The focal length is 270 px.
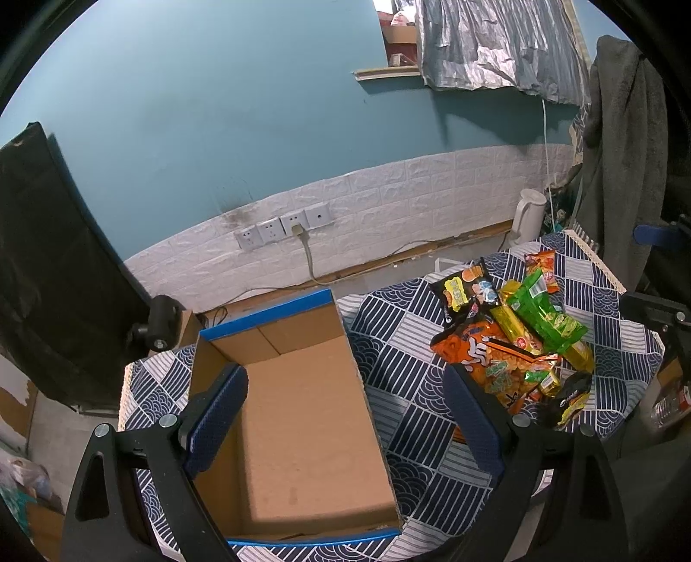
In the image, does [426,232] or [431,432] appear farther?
[426,232]

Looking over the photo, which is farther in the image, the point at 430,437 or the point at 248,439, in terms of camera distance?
the point at 248,439

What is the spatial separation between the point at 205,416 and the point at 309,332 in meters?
0.339

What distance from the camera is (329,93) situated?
23.41 inches

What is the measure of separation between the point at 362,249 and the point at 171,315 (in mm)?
815

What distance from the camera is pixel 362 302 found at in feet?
1.502

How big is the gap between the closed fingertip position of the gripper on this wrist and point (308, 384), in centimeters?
28.8

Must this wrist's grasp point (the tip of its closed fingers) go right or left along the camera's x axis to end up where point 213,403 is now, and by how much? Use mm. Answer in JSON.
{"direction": "left", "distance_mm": 46}

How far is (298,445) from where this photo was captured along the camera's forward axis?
326 mm

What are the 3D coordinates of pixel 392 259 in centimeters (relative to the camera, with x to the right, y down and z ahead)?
(20.0, -13.2, 106.5)

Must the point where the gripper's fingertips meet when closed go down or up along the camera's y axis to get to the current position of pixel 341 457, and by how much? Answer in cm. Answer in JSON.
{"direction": "down", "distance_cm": 18.4}

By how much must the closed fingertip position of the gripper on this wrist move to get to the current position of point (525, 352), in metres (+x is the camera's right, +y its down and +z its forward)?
(0.187, 0.028, 0.089)

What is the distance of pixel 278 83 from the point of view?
0.543m

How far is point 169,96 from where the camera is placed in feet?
1.527

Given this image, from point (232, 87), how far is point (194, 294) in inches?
31.43

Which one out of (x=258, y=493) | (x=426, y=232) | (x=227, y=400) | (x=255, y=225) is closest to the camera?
(x=227, y=400)

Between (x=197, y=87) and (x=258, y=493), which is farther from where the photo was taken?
(x=197, y=87)

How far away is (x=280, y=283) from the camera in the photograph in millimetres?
1047

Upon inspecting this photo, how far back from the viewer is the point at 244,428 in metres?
0.357

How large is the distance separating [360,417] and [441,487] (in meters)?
0.150

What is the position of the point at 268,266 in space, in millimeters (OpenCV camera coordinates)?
(-283, -95, 977)

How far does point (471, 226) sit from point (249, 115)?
0.956 meters

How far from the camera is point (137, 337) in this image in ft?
2.551

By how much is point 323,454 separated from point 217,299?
2.941 feet

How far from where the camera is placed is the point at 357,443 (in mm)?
311

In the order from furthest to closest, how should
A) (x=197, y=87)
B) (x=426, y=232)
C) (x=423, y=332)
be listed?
(x=426, y=232)
(x=197, y=87)
(x=423, y=332)

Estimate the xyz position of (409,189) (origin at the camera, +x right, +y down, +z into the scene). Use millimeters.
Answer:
(231, -358, 866)
